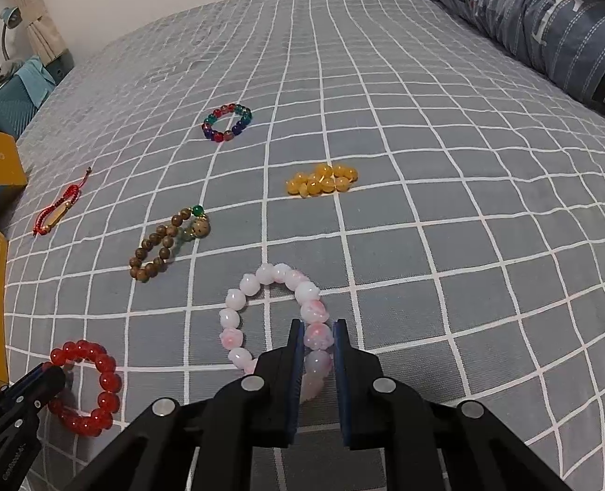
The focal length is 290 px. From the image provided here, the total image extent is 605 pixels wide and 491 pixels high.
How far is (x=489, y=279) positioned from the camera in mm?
146

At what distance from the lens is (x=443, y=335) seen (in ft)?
0.442

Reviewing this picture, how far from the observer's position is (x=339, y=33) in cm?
46.8

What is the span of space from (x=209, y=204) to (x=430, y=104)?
0.796 ft

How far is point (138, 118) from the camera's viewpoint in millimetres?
350

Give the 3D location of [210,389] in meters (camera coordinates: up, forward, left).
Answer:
(-0.076, 0.134, 0.050)

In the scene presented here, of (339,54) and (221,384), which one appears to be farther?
(339,54)

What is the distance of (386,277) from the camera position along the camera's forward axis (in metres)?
0.158

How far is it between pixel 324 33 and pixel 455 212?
0.524 meters

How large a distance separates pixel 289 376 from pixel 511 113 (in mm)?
347

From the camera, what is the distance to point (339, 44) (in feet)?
1.397

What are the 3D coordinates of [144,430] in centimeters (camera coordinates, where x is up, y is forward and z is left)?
(-4.4, 5.1, 3.9)

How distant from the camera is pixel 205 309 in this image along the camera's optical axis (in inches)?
6.34

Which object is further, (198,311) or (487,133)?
(487,133)

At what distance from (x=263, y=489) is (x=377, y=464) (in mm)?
56

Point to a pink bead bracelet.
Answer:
[239, 299]

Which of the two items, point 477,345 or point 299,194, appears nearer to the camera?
point 477,345

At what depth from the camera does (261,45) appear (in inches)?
18.60
